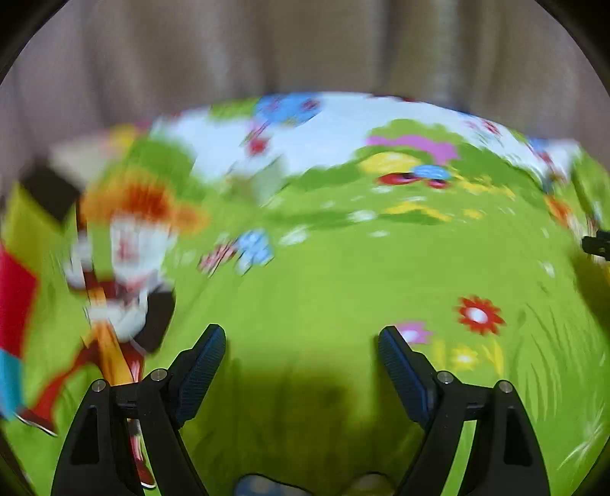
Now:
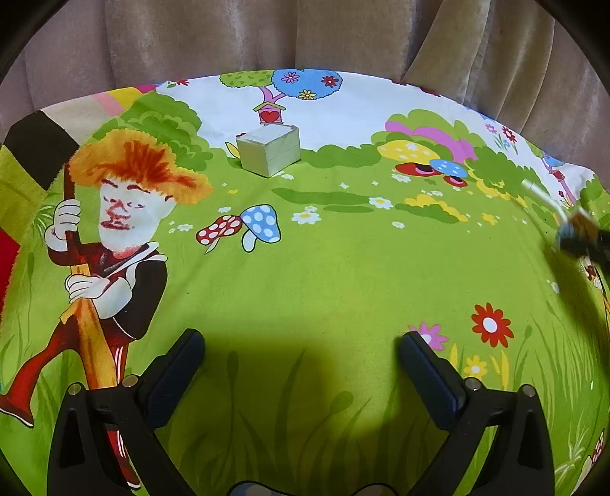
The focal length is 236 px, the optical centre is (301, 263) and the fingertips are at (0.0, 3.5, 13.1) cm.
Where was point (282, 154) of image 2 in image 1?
[271, 180]
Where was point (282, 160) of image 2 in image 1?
[272, 185]
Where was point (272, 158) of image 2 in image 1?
[262, 185]
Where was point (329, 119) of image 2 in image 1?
[312, 142]
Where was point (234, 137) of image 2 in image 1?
[228, 167]
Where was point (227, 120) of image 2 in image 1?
[219, 152]
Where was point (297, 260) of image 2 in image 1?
[287, 277]
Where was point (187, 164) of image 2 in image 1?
[186, 197]
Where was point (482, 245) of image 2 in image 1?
[467, 241]
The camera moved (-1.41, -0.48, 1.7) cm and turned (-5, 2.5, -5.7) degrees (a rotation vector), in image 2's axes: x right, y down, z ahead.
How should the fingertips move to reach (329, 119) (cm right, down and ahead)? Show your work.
Same point in image 1: (312, 142)
Lens distortion: too large to triangulate
Depth ≈ 25.7 cm
Right of the camera ≈ 3.5 cm
Down from the camera ≈ -18.1 cm
Offset = (right, down, depth) - fingertips = (3.5, -18.1, 25.7) - (0.0, 3.5, 13.1) = (3.5, -21.6, 12.6) cm
If I closed now, would that point be between the fingertips? no
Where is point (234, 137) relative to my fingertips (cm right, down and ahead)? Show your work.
Same point in image 1: (228, 167)
Lens distortion: too large to triangulate
Depth ≈ 23.0 cm
Right of the camera ≈ -7.5 cm
Down from the camera ≈ -14.1 cm
Offset = (right, down, depth) - fingertips = (-7.5, -14.1, 23.0) - (0.0, 3.5, 13.1) = (-7.5, -17.6, 9.9) cm
If I closed now, would that point be between the fingertips? no
